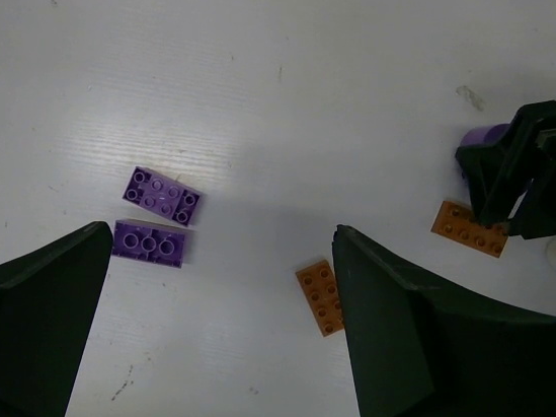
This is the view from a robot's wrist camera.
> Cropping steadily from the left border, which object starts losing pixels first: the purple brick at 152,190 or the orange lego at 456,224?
The purple brick
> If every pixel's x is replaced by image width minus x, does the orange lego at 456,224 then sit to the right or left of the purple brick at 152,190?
Left
